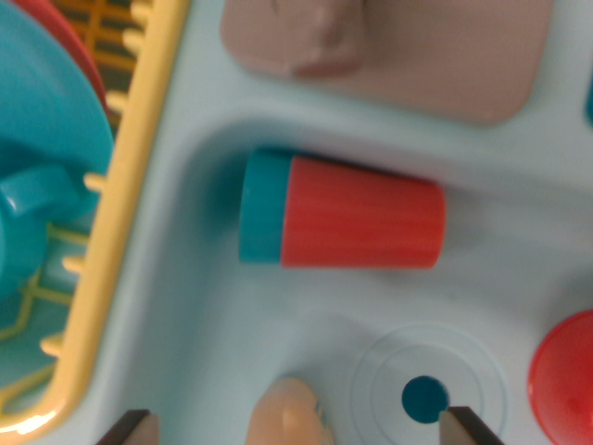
From where this photo was taken, how far away is the point at (295, 53)? Tell me briefly.
Approximately 4.6 inches.
the depth at the point at (74, 358)? Tell me briefly.
6.3 inches.
How far are the point at (223, 418) and the point at (295, 53) from each other? Tell me briefly.
Approximately 6.3 inches.
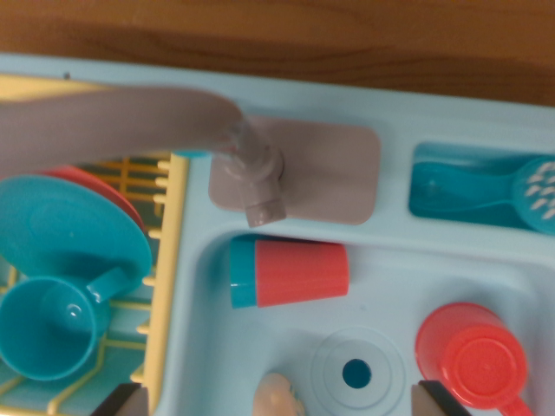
From where this photo was taken, how far away is the point at (240, 18)? Tell me briefly.
Approximately 15.3 inches.
the depth at the point at (414, 198)? Tell me briefly.
12.1 inches.
How far are the point at (460, 374) and the point at (280, 264) from each other? Tell me briefly.
Approximately 4.5 inches.
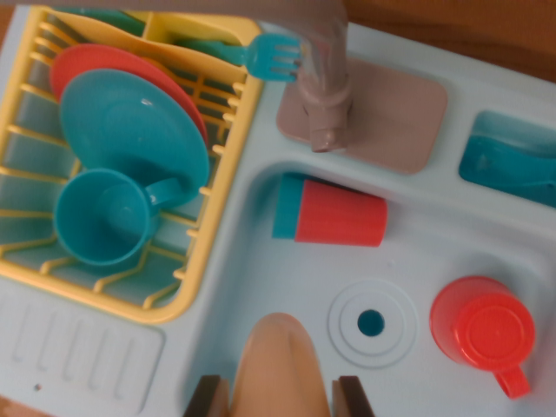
From where this photo was taken, how far away is the point at (326, 14)? Tell me briefly.
Approximately 6.4 inches.
the depth at the point at (456, 182)? Tell me briefly.
11.5 inches.
How far are the point at (425, 176) and the point at (450, 96) from each other? Tell me briefly.
Approximately 1.8 inches.
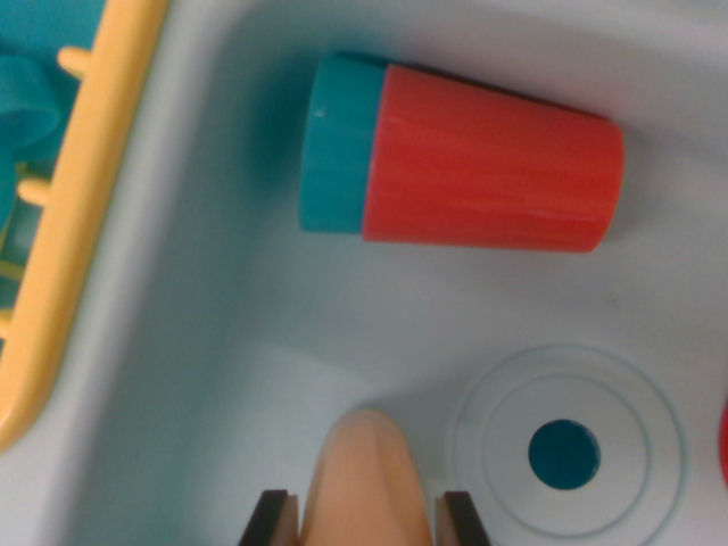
From where this photo was taken, how far away is the point at (369, 358)? Tell me briefly.
Approximately 7.3 inches.
the depth at the point at (452, 420)? Tell me briefly.
7.3 inches.
How far are the point at (531, 157) and the point at (452, 420) from each other? Tell me briefly.
Approximately 2.9 inches.
